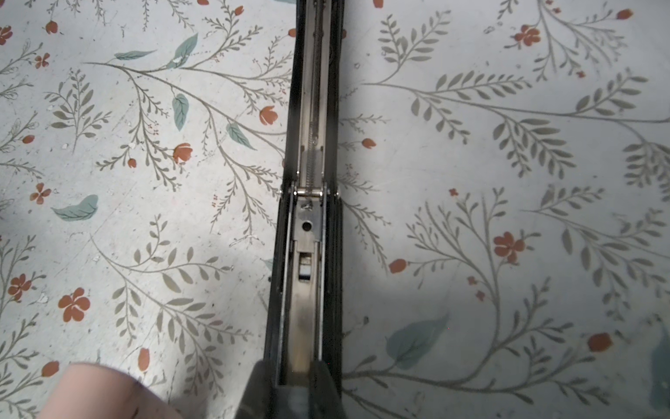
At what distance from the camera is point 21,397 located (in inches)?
4.81

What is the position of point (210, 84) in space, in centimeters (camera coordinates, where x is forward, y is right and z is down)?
(17.0, -7.7, -7.1)

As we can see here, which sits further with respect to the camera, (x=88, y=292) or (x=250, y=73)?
(x=250, y=73)

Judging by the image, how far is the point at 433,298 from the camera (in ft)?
0.468

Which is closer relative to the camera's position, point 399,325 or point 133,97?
point 399,325

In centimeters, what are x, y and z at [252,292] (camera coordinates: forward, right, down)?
(14.0, -4.1, 3.8)

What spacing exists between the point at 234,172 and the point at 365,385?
11.7cm

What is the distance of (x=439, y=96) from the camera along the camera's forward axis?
0.170 m

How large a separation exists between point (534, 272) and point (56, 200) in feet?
0.826

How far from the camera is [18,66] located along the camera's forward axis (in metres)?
0.171

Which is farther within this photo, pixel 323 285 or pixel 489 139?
pixel 489 139

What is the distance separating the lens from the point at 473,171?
160 millimetres

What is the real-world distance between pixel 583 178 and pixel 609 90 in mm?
50

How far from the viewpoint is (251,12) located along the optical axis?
0.184m

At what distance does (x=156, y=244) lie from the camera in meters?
0.144

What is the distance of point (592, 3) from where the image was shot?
18.7cm

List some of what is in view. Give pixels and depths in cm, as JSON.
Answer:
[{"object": "grey staple strip", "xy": [292, 413], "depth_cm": 7.4}]

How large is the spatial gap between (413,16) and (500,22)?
0.048 metres
